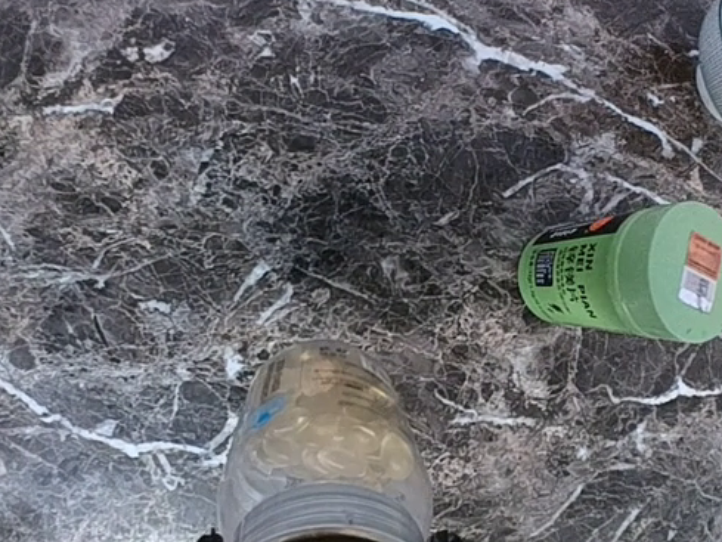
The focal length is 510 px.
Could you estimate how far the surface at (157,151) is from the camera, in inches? 9.1 inches
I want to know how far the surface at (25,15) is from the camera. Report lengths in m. 0.220 meters
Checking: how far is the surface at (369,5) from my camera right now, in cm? 24.6 centimeters
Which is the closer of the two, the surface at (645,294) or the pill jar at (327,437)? the pill jar at (327,437)
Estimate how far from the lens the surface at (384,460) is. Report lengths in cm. 10.4 centimeters
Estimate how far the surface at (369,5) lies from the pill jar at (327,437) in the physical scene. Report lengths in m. 0.227 meters
